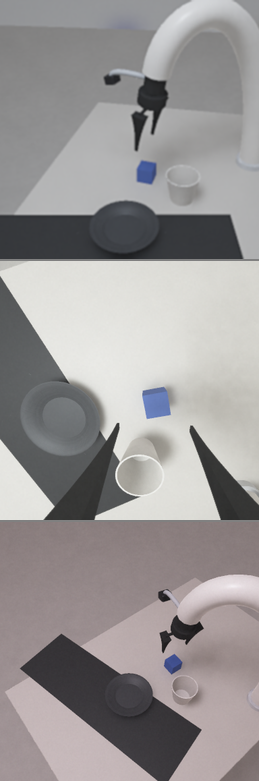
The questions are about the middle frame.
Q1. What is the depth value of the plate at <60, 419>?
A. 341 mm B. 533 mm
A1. A

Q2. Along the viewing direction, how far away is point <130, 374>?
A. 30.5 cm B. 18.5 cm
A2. A

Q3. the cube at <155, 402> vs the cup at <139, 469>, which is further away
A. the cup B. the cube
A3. A

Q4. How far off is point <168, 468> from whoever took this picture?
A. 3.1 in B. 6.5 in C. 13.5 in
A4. C

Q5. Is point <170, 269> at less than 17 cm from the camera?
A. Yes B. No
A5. B

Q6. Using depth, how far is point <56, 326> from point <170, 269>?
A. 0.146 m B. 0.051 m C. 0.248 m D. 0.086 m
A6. C

